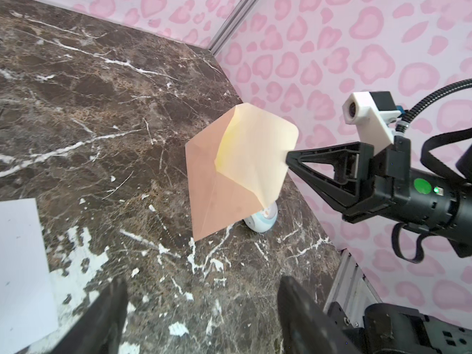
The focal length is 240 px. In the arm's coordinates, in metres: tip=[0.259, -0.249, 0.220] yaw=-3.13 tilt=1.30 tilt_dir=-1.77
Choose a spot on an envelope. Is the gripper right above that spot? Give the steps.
Envelope: pixel (236, 154)
Going straight down, the gripper lands at: (58, 353)
Gap right in the picture: about 0.105 m
Gap up in the picture: about 0.176 m
Picture right, in the arm's axes = (cos(yaw), sin(yaw)) = (cos(-3.13), sin(-3.13)) = (-1.000, -0.012)
Picture up, in the arm's axes = (-sin(yaw), cos(yaw)) = (0.012, -1.000)
Move = gap right * picture right + gap up * picture up = 0.105 * (-1.000, -0.012) + 0.176 * (0.012, -1.000) = (-0.103, -0.177) m
Target = tip + move = (0.259, -0.249) + (-0.103, -0.177) = (0.156, -0.426) m
Length of the move = sqrt((-0.103)^2 + (-0.177)^2) = 0.205 m
Lined up (within 0.02 m)? 0.205 >= 0.02, so no
